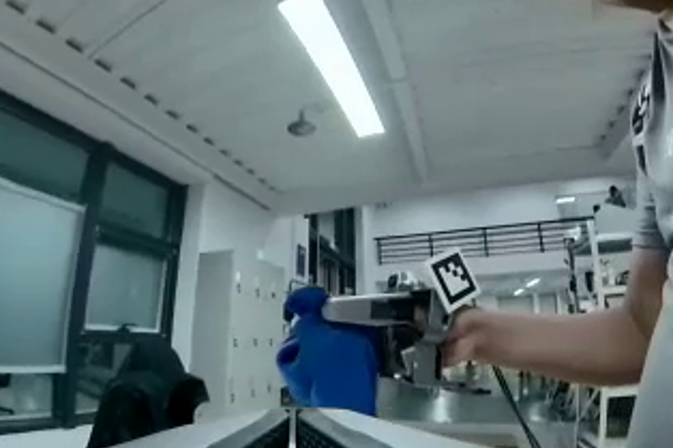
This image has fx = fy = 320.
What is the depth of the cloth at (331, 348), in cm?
33.6
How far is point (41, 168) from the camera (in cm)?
207.4
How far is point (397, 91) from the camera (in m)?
1.999
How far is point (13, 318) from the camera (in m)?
1.777
